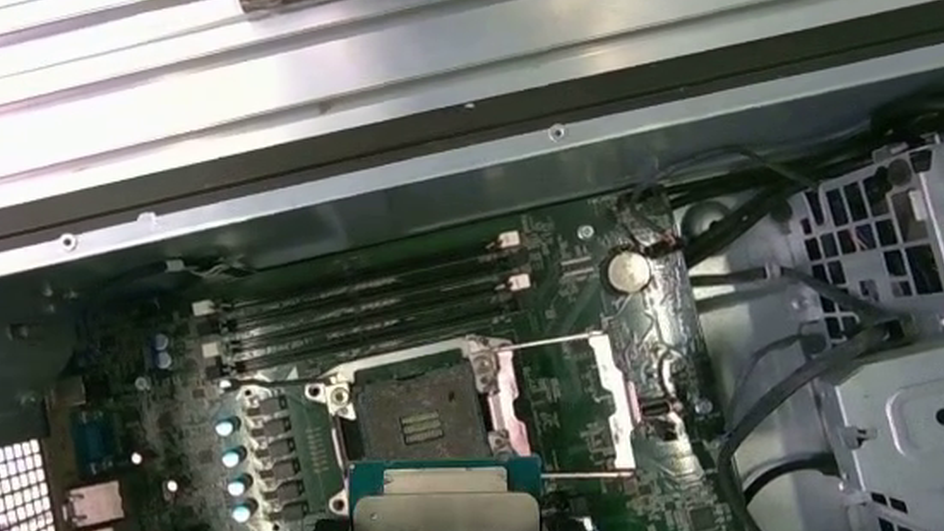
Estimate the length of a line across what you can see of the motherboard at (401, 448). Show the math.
Physical size ≈ 30.1 cm
Edges: (68, 502), (712, 398)
Size in the image = √((712 - 68)² + (502 - 398)²) = 652 px
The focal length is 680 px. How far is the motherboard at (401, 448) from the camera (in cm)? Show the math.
Depth = focal length × physical size / size in the image = 680 × 30.1 / 652 = 31.4 cm
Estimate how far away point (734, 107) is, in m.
0.186
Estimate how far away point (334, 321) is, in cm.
33.1
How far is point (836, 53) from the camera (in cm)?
18.6
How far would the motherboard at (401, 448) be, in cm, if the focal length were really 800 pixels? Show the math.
Depth = focal length × physical size / size in the image = 800 × 30.1 / 652 = 36.9 cm
